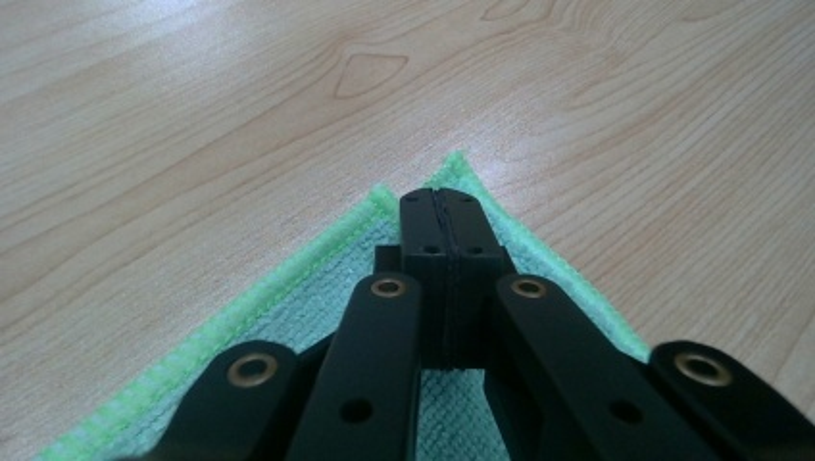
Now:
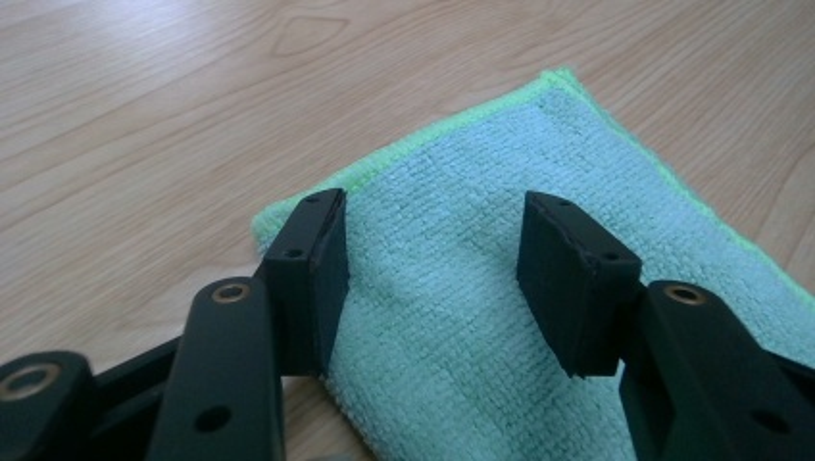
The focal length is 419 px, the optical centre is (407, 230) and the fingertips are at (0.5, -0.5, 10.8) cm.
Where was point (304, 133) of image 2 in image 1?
[369, 182]
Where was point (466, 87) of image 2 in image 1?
[528, 130]
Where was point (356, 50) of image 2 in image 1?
[417, 91]
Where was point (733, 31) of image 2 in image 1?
[801, 62]
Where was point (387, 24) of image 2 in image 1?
[447, 60]
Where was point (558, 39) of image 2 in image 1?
[619, 75]
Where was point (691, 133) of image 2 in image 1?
[754, 180]
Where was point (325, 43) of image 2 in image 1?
[386, 83]
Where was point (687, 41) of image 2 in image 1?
[752, 74]
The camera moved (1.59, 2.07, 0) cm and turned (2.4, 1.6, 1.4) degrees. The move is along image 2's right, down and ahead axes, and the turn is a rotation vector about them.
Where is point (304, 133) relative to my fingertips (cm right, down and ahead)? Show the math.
Match in image 1: (369, 182)
Lens distortion: small
Corrected for the turn = (369, 182) rotated by (-2.4, -1.6, -1.4) degrees = (356, 201)
Disparity in y = 201 - 133 = 68 px
Pixels from centre = 201 - 230 = -29 px
Depth = (focal length * move down - pixels from centre * move ahead) / disparity = (419 * 2.07 - (-29) * 0) / 68 = (867.33 - 0) / 68 = 867.33 / 68 = 12.8 cm
Right of the camera = (x - centre x) * depth / focal length = (304 - 407) * 12.8 / 419 = -3.1 cm
Down from the camera = (y - centre y) * depth / focal length = (133 - 230) * 12.8 / 419 = -3.0 cm
From the fingertips = (right, down, depth) - fingertips = (-3.1, -3.0, 12.8) - (0.5, -0.5, 10.8) = (-3.6, -2.5, 2.0) cm
Between the fingers? no
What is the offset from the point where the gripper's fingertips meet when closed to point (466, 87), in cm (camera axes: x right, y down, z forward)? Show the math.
Match in image 1: (528, 130)
Lens distortion: small
Corrected for the turn = (528, 130) rotated by (-2.4, -1.6, -1.4) degrees = (512, 146)
Disparity in y = 146 - 87 = 59 px
Pixels from centre = 146 - 230 = -84 px
Depth = (focal length * move down - pixels from centre * move ahead) / disparity = (419 * 2.07 - (-84) * 0) / 59 = (867.33 - 0) / 59 = 867.33 / 59 = 14.7 cm
Right of the camera = (x - centre x) * depth / focal length = (466 - 407) * 14.7 / 419 = 2.1 cm
Down from the camera = (y - centre y) * depth / focal length = (87 - 230) * 14.7 / 419 = -5.0 cm
From the fingertips = (right, down, depth) - fingertips = (2.1, -5.0, 14.7) - (0.5, -0.5, 10.8) = (1.6, -4.5, 3.9) cm
Between the fingers? no
